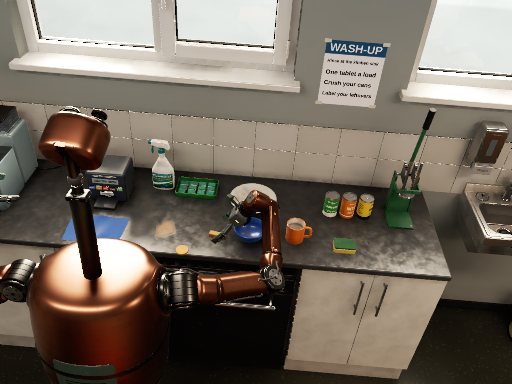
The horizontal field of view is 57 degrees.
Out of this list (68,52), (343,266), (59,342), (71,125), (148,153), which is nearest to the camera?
(71,125)

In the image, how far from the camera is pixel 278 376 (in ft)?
8.435

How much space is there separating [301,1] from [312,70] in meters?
0.289

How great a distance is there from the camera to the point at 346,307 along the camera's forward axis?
86.09 inches

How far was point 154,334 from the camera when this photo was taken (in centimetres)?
141.1

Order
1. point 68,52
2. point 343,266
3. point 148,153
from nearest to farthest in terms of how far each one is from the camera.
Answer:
point 343,266
point 68,52
point 148,153

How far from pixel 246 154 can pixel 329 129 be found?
43.1cm

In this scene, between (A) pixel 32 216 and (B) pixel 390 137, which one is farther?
(B) pixel 390 137

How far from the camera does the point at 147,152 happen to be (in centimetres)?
241.4

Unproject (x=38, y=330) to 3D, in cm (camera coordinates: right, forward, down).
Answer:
(-60.8, 132.5, 38.7)

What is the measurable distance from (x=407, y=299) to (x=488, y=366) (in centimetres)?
99.8

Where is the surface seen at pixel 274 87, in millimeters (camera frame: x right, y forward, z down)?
(82, 2091, -461)

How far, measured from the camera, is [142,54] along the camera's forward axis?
2186 millimetres

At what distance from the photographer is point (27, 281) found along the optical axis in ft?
4.598

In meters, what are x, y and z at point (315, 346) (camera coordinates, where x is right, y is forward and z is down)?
(0.300, 2.390, 0.779)

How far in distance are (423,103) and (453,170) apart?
1.398 ft

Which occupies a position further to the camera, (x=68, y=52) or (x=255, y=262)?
(x=68, y=52)

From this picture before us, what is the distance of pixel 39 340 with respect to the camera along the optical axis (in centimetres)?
134.8

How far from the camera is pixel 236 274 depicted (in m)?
1.601

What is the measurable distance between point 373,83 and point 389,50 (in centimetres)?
15.9

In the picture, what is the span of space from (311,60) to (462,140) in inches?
32.90

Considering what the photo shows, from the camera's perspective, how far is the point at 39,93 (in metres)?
2.248

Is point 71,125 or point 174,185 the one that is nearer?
point 71,125
